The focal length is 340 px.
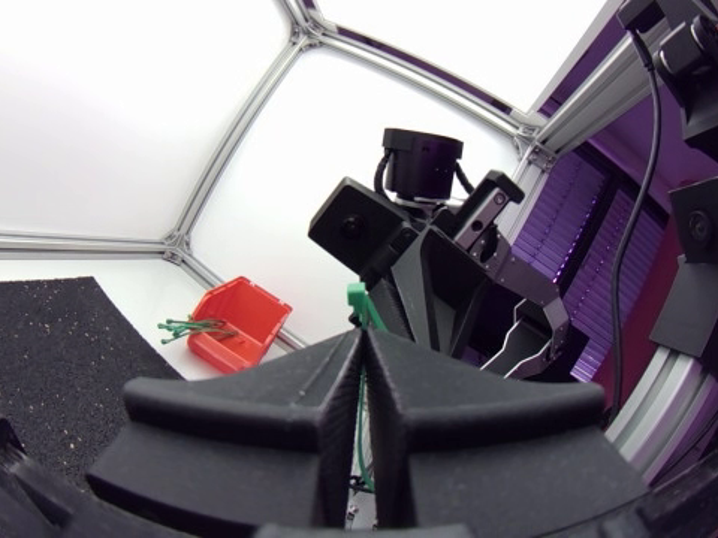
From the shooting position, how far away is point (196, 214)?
0.89 meters

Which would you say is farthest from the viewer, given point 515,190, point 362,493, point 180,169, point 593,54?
point 593,54

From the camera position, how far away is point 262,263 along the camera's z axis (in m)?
0.87

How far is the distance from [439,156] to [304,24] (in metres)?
0.79

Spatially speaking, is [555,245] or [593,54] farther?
[555,245]

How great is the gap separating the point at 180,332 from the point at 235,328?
0.870ft

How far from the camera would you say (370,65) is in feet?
2.62

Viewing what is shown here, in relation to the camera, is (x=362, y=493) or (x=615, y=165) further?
(x=615, y=165)

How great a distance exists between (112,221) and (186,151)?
262mm

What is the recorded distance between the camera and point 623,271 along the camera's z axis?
2171mm

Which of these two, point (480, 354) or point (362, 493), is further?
point (480, 354)

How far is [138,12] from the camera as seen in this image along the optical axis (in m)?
0.38

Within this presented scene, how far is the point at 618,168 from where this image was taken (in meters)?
2.07

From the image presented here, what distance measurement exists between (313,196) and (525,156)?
1.767 feet

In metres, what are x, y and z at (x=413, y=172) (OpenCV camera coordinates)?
(0.043, -0.075, 0.254)

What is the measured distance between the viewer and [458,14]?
1.560ft

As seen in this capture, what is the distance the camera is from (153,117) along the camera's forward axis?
589 millimetres

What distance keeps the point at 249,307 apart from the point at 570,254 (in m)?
2.50

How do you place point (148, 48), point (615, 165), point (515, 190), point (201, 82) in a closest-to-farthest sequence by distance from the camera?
point (515, 190), point (148, 48), point (201, 82), point (615, 165)

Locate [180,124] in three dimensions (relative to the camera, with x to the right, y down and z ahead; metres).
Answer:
(-0.431, -0.337, 0.677)

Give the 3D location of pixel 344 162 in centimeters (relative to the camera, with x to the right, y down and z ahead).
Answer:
(-3.6, -26.9, 82.4)

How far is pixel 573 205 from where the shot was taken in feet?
7.57

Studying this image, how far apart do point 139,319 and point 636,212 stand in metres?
0.73
